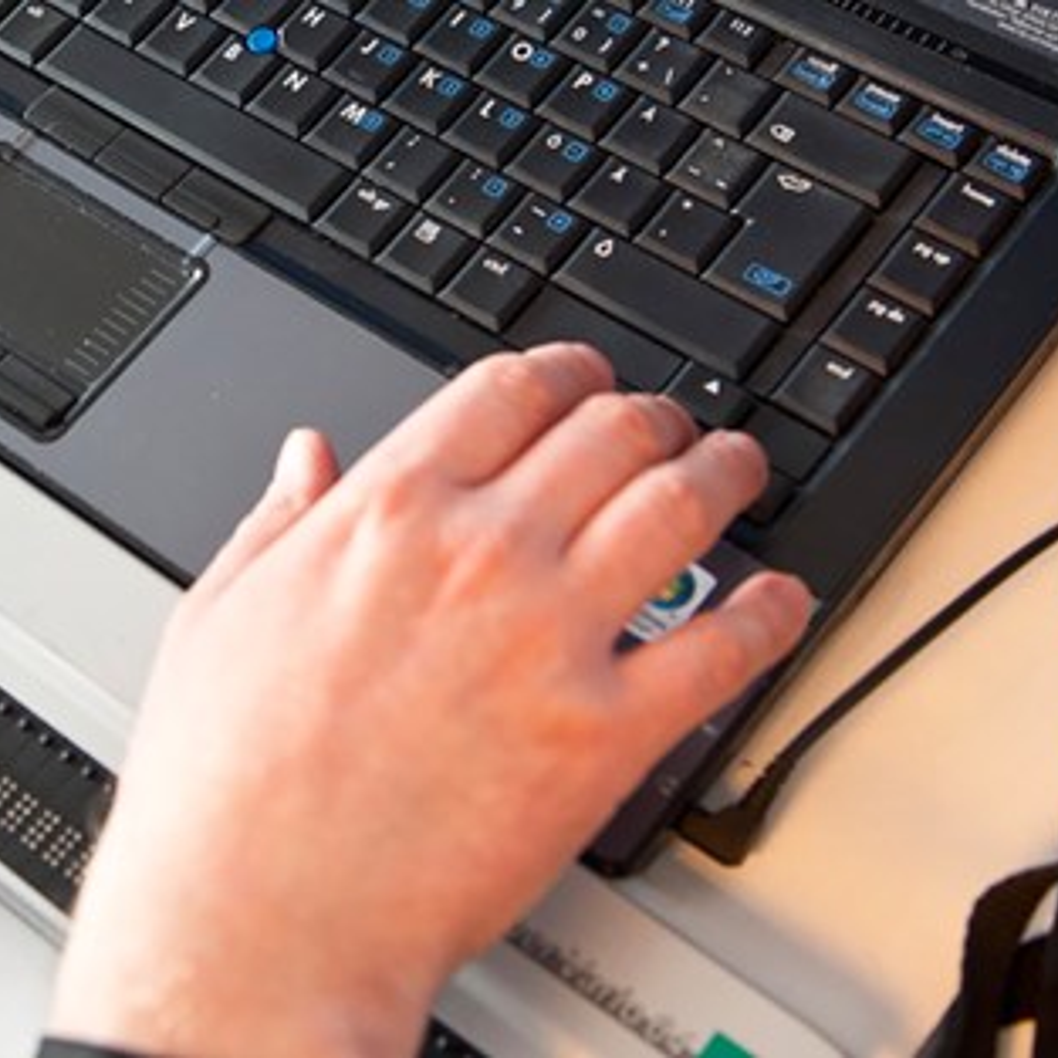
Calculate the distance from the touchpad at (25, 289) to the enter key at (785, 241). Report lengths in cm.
I get 20.6 centimetres.
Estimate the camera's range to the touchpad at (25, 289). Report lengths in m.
Its depth is about 0.864 metres.
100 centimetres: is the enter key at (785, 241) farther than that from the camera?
no
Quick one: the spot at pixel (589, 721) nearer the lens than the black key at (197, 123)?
yes
